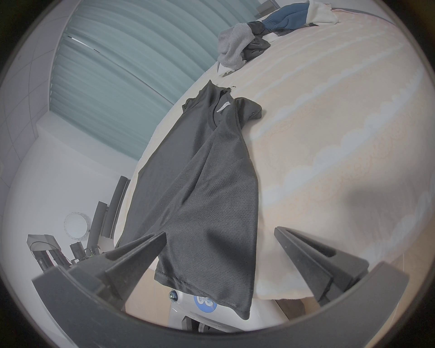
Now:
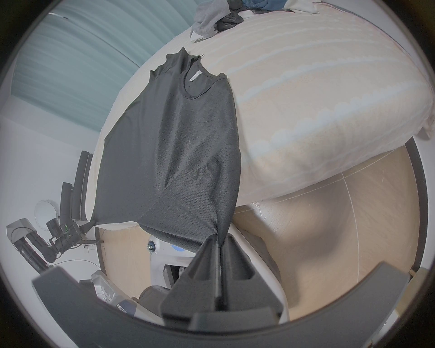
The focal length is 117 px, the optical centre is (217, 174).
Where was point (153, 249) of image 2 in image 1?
[175, 299]
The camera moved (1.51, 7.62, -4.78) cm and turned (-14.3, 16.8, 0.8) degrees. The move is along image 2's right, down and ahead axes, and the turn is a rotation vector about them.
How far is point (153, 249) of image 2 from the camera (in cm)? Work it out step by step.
Same point in image 1: (175, 299)
Lens distortion: too large to triangulate
Estimated depth ≈ 36.2 cm
